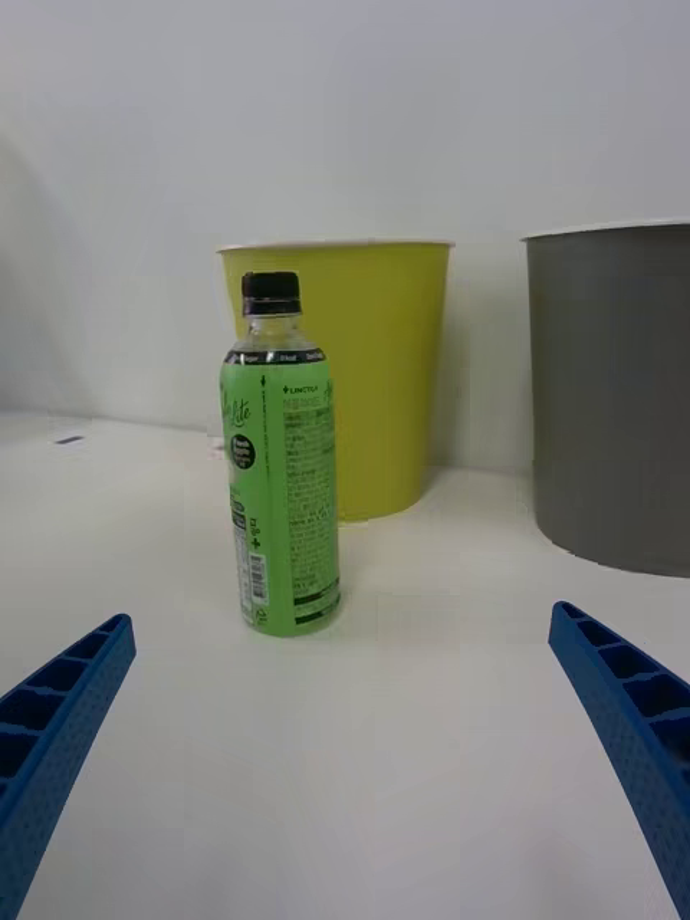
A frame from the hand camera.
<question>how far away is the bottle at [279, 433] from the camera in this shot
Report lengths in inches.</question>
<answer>Roughly 11.6 inches.</answer>
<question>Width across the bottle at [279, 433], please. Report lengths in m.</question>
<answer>Around 0.059 metres, I'd say.</answer>
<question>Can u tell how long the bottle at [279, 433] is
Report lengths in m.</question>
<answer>That's around 0.204 metres.</answer>
